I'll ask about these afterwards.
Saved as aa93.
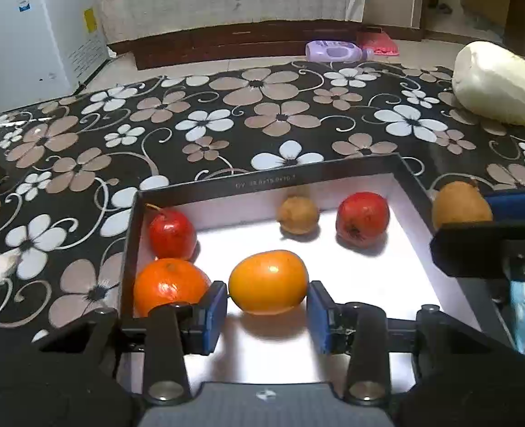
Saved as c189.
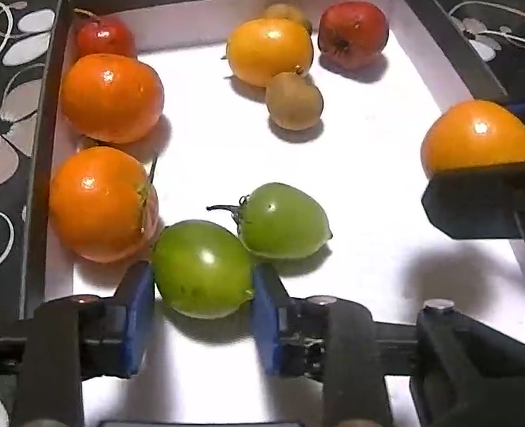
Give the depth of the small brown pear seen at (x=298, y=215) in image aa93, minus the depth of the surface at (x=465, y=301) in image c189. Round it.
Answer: 3 cm
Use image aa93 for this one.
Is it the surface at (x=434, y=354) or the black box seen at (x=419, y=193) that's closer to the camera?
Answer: the surface at (x=434, y=354)
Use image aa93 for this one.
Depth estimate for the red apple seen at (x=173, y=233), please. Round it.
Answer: 20 cm
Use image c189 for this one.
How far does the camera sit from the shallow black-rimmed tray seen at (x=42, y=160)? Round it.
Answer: 17 cm
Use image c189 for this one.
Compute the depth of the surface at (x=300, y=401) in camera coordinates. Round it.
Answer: 16 cm
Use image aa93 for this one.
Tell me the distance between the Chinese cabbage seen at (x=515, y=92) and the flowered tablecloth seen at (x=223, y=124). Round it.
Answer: 31 cm
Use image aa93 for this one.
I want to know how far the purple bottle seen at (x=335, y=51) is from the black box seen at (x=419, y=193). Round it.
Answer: 145 cm
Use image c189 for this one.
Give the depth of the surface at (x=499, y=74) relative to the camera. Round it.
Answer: 26 cm
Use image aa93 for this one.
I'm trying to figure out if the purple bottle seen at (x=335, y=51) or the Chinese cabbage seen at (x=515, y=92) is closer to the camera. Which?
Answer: the Chinese cabbage
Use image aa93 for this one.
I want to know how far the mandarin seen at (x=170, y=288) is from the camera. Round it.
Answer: 16 cm
